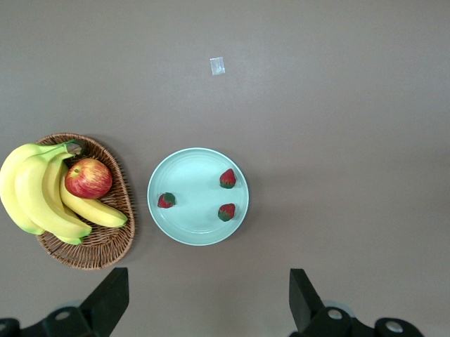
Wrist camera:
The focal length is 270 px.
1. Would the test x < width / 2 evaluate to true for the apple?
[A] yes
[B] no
A
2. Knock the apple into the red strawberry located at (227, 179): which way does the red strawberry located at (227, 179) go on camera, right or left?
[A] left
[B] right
B
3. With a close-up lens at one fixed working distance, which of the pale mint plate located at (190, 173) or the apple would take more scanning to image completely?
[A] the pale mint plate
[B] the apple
A
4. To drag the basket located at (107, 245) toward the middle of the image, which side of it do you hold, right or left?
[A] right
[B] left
A
